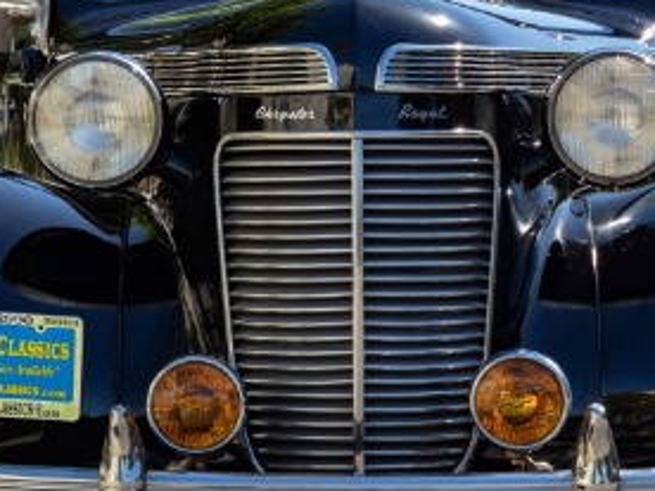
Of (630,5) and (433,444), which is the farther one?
(630,5)

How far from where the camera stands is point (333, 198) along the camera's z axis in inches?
213

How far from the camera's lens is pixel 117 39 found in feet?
20.6

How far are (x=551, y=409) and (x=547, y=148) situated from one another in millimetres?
699

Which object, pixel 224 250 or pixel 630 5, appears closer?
pixel 224 250

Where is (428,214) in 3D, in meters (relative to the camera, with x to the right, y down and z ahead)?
(0.22, -0.07, 5.43)

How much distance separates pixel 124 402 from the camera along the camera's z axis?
525cm

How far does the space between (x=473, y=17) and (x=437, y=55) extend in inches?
11.3

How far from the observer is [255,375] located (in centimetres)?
538

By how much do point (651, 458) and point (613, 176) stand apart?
0.70m

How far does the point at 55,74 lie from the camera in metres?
5.54

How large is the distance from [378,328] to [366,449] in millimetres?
258

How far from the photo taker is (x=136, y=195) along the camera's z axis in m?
5.64

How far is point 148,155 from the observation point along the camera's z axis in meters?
5.54

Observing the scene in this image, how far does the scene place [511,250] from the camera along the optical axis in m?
5.46

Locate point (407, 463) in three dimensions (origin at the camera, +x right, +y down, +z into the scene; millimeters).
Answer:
(167, 459, 5313)

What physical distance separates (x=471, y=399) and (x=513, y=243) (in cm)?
41

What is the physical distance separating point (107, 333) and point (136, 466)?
39cm

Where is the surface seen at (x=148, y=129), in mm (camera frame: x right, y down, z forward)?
(-392, -254, 5537)

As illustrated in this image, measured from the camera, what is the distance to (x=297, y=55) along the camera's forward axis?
218 inches
